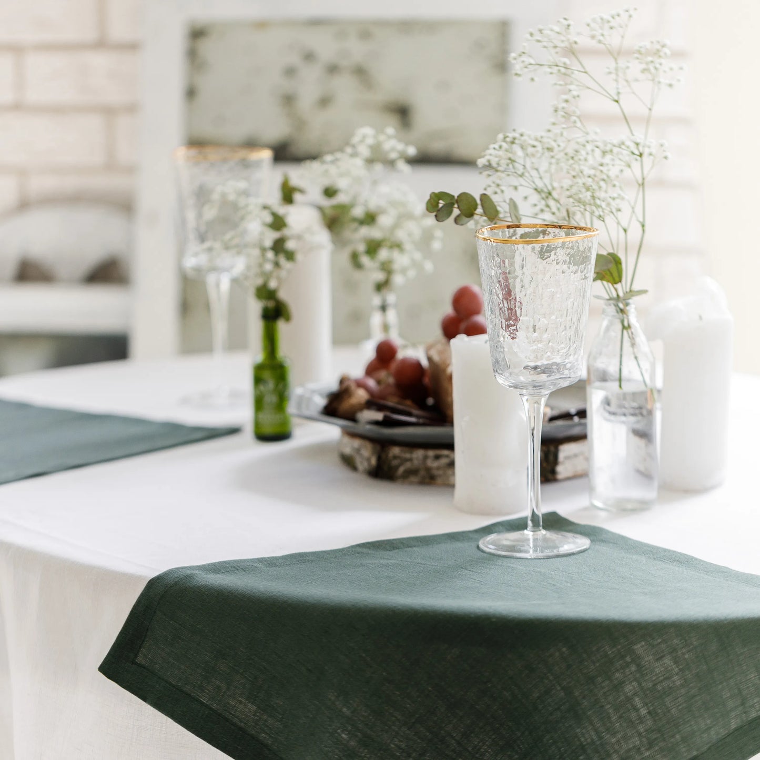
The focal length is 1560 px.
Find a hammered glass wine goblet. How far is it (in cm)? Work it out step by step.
Location: (536, 343)
Endpoints: (534, 557), (536, 224)
Size in the image = √((536 − 534)² + (557 − 224)²) = 333 px
True size ≈ 21.4 cm
Distance = focal length × true size ÷ size in the image = 1560 × 21.4 ÷ 333 = 100.3 cm
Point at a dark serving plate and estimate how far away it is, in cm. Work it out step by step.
Location: (432, 434)
Endpoints: (291, 413), (585, 420)
Size in the image = √((585 − 291)² + (420 − 413)²) = 294 px
True size ≈ 23.1 cm
Distance = focal length × true size ÷ size in the image = 1560 × 23.1 ÷ 294 = 122.6 cm
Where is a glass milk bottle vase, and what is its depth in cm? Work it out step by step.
Location: (621, 413)
Endpoints: (618, 301), (623, 510)
Size in the image = √((623 − 618)² + (510 − 301)²) = 209 px
True size ≈ 15.4 cm
Distance = focal length × true size ÷ size in the image = 1560 × 15.4 ÷ 209 = 114.9 cm
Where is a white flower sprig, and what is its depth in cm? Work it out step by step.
Location: (580, 150)
Endpoints: (606, 293), (612, 13)
Size in the image = √((612 − 606)² + (293 − 13)²) = 280 px
True size ≈ 20.0 cm
Distance = focal length × true size ÷ size in the image = 1560 × 20.0 ÷ 280 = 111.4 cm
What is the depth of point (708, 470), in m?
1.191
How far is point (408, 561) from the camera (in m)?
1.023
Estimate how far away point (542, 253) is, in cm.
97.8
